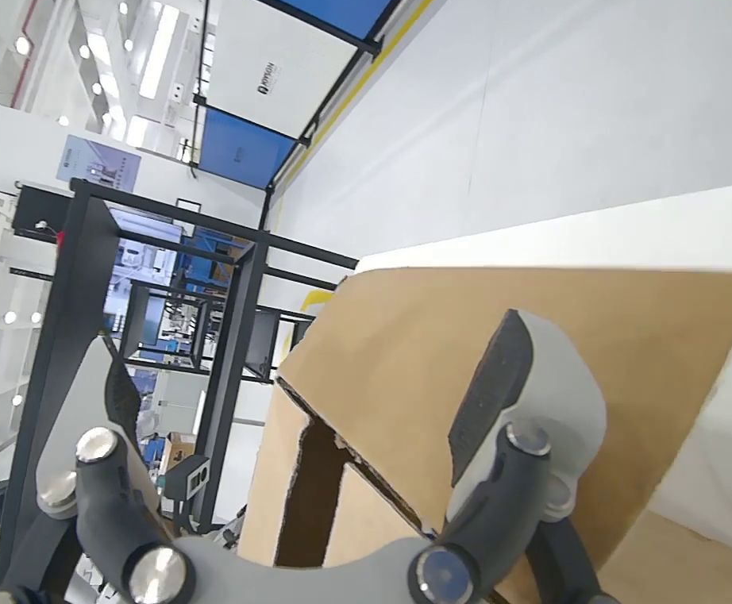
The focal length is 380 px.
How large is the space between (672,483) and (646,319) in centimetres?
15.1

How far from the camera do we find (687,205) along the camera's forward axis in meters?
0.233

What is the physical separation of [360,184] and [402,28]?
0.984m

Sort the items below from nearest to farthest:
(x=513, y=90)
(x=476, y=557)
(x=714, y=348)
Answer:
(x=476, y=557), (x=714, y=348), (x=513, y=90)

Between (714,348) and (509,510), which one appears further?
(714,348)

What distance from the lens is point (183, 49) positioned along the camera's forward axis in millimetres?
4509

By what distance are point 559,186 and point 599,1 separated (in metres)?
0.549

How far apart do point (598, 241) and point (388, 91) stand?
2308 mm

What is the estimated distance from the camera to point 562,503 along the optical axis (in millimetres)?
80

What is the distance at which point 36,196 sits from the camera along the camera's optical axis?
109.12 inches

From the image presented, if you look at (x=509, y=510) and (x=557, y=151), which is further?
(x=557, y=151)

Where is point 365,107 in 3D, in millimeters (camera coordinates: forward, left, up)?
(2510, 9, 1244)

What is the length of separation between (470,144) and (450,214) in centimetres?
27.3

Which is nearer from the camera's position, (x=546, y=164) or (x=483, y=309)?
(x=483, y=309)

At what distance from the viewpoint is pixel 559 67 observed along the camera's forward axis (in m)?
1.165

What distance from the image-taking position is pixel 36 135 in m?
2.683

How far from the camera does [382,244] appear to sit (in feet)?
6.212

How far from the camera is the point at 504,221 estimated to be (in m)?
1.224

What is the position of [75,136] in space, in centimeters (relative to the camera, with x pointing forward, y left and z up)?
(283.6, 237.5, 134.0)

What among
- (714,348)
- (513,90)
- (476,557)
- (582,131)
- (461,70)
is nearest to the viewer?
(476,557)

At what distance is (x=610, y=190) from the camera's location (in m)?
0.948

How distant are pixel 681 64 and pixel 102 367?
119.2 cm

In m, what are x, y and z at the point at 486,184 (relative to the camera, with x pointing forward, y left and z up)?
(1.338, -0.399, 0.379)
